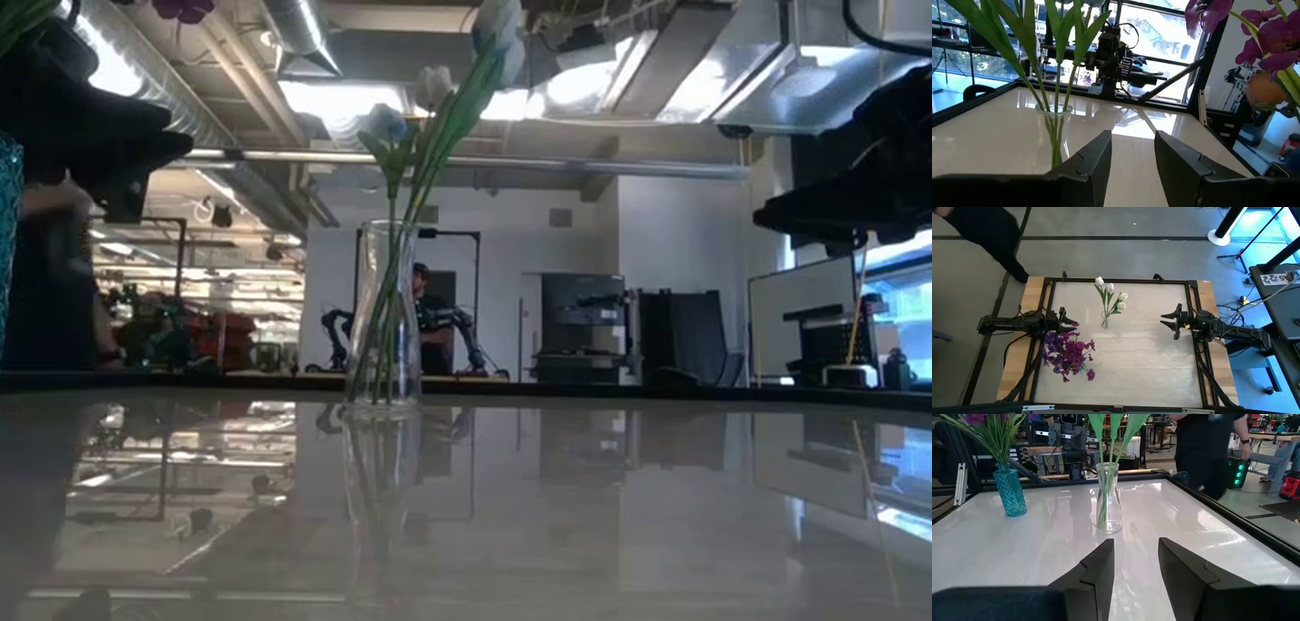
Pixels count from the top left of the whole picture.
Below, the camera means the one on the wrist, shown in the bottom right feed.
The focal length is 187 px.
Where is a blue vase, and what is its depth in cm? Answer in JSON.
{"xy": [1009, 491], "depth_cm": 46.4}
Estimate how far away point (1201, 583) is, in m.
0.061
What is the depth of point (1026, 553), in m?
0.350
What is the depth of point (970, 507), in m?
0.557
